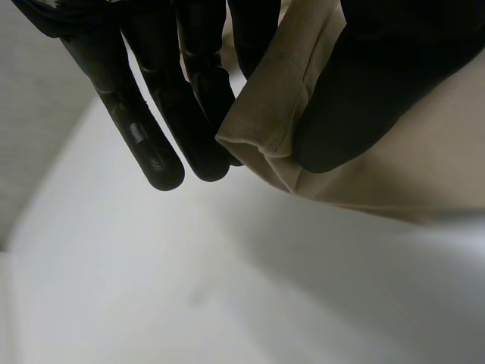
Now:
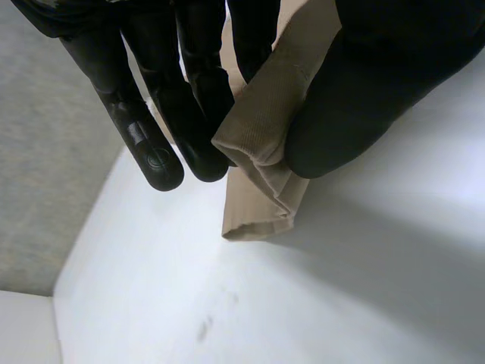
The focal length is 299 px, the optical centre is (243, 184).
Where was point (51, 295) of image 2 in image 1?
[4, 250]
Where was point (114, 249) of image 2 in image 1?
[82, 202]
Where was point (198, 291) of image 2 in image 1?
[186, 251]
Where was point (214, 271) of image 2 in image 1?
[206, 229]
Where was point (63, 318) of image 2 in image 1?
[16, 276]
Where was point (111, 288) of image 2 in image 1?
[77, 244]
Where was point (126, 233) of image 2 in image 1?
[99, 184]
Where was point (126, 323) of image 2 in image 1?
[94, 283]
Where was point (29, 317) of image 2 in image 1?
out of view
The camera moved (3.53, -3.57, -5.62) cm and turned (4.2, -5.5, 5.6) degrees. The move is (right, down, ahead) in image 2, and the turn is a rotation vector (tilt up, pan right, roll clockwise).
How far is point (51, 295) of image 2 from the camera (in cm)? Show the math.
In image 1: (4, 250)
Lens distortion: small
Corrected for the turn = (4, 250) rotated by (-4.2, 5.5, -5.6) degrees = (51, 289)
Shift in y = 289 - 295 = -6 px, too small to triangulate
Depth by eye ~ 72.8 cm
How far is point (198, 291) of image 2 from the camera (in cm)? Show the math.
In image 1: (186, 251)
Lens distortion: small
Corrected for the turn = (186, 251) rotated by (-4.2, 5.5, -5.6) degrees = (222, 277)
Shift in x = 222 - 198 = 24 px
Pixels from centre = 222 - 243 = -21 px
Depth = (focal length * move right - pixels from centre * move ahead) / shift = (299 * 3.53 - (-21) * (-5.62)) / 24 = (1055.47 - 118.02) / 24 = 937.45 / 24 = 39.1 cm
